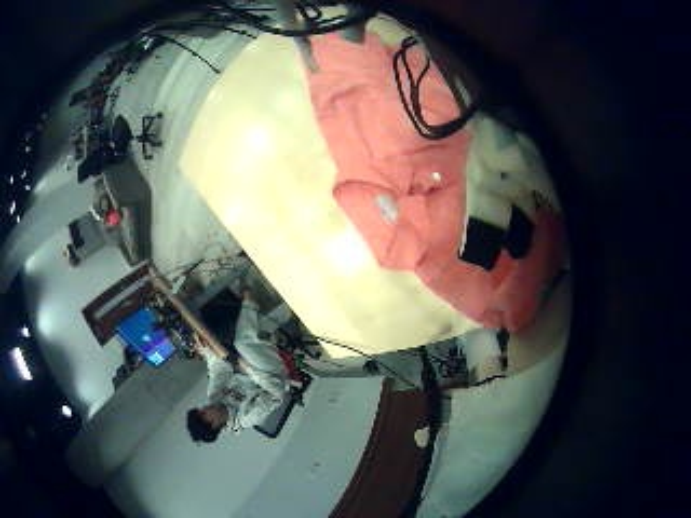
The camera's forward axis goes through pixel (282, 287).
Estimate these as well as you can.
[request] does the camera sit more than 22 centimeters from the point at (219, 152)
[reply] Yes
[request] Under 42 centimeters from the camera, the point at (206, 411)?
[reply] No
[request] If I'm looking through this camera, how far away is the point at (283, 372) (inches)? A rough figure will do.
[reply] Close to 45 inches.
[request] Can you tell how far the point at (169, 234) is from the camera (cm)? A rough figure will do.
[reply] Approximately 213 centimeters.
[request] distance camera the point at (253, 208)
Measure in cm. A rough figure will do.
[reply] I'd estimate 33 centimeters.
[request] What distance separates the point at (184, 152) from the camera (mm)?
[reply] Roughly 321 millimeters.
